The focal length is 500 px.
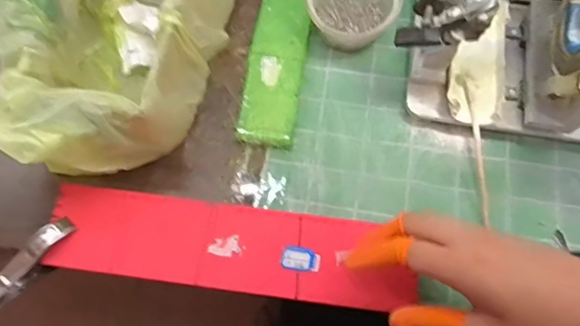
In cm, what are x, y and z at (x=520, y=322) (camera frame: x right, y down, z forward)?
(15.2, 10.6, 33.6)

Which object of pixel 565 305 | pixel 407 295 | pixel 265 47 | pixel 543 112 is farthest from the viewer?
pixel 265 47

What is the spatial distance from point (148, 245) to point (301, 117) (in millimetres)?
201

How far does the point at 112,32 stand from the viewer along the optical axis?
522mm

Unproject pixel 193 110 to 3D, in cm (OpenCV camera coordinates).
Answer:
(-10.0, -5.3, 50.5)

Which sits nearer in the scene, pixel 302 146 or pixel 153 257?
pixel 153 257

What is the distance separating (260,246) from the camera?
465mm

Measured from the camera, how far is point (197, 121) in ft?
1.701

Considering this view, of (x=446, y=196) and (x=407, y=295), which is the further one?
(x=446, y=196)

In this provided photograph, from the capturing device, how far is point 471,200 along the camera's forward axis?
500 mm

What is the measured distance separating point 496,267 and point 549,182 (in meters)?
0.217

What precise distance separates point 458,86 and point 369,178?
0.129 metres

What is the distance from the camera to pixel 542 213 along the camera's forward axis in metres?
0.495

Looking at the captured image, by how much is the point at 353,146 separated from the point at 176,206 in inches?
7.45

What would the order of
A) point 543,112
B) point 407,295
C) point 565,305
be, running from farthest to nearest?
1. point 543,112
2. point 407,295
3. point 565,305

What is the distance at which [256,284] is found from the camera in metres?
0.451

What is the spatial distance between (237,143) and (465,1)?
24.2 cm

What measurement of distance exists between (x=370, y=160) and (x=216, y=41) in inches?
7.86

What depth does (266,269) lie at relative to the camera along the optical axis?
45.7 cm

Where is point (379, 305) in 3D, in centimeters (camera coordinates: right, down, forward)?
(7.9, 12.7, 44.3)

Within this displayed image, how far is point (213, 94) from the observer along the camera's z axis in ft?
1.740

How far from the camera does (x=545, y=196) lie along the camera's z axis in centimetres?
50.2
